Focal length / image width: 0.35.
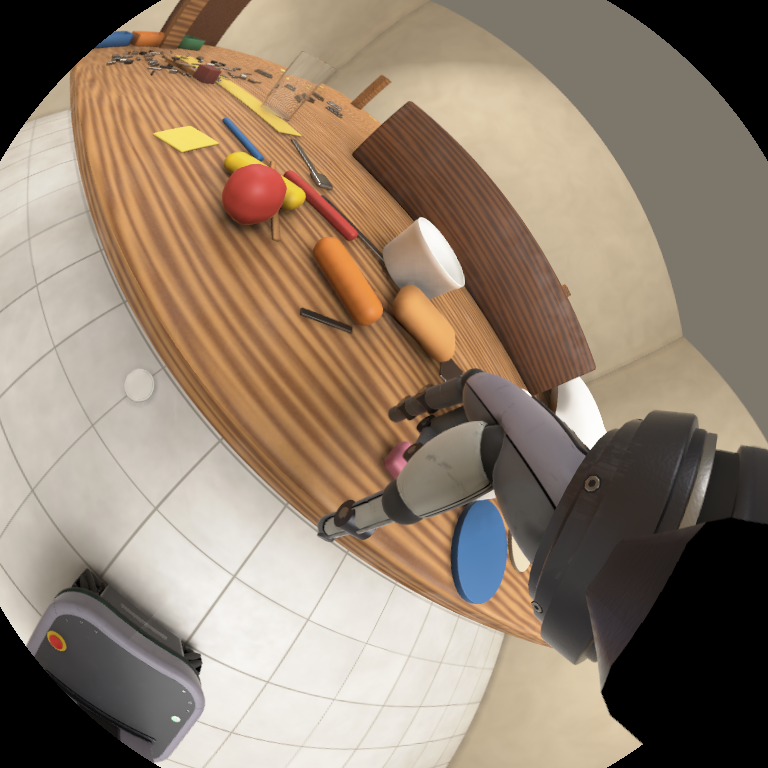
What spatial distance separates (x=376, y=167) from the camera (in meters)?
0.423

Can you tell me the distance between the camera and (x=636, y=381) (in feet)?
6.971

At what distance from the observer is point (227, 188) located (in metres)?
0.133

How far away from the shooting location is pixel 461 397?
12.4cm

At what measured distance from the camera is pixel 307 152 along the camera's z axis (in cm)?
29.8

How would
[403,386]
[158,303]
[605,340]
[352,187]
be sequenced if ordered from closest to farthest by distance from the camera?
1. [158,303]
2. [403,386]
3. [352,187]
4. [605,340]

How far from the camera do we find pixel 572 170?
1.604m

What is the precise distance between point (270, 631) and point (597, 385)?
12.366ft

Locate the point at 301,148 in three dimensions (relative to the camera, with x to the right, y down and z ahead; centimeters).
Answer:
(-12.6, -36.0, 28.3)

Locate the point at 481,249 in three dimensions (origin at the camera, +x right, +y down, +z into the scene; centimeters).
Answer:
(18.9, -26.1, 45.1)

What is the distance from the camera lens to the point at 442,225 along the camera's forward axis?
17.85 inches

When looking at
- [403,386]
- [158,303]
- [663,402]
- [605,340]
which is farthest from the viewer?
[605,340]

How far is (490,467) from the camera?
72 mm

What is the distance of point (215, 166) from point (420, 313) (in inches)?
10.32

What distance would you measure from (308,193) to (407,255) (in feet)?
0.435

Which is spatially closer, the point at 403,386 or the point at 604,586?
the point at 604,586

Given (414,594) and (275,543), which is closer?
(275,543)

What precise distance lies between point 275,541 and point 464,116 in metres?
3.645

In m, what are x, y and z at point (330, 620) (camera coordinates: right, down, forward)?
(-0.189, 0.835, 0.671)

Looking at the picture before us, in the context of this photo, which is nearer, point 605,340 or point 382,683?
point 382,683

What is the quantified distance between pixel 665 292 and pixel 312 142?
3710 millimetres

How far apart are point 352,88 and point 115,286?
11.479ft

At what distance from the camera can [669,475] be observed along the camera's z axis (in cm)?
2.3
